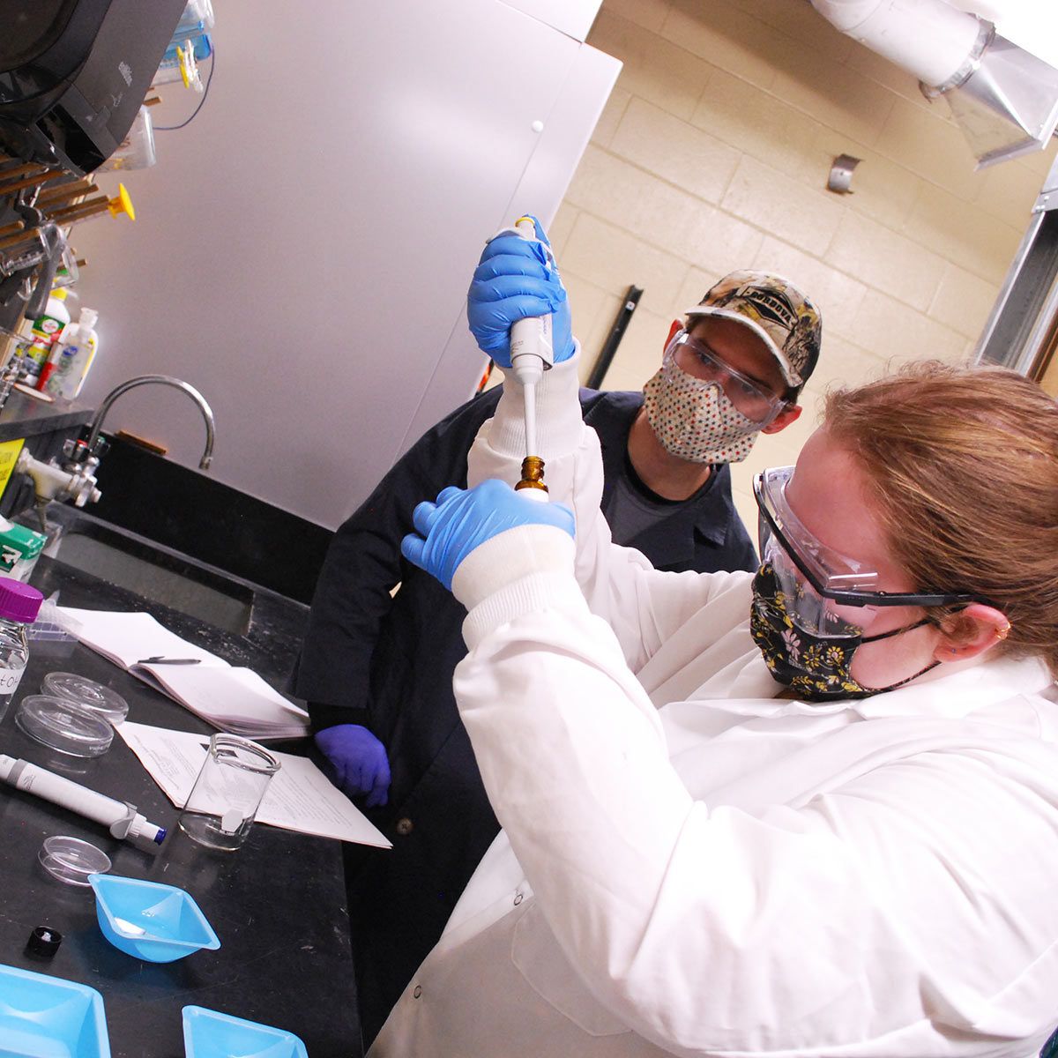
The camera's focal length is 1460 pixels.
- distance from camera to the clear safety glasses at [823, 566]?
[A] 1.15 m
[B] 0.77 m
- [A] 1.15 m
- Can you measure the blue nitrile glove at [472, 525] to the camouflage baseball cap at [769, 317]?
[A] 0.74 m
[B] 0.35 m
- [A] 0.74 m
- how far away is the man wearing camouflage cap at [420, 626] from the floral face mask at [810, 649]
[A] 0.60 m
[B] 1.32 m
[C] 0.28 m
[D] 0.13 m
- [A] 0.60 m
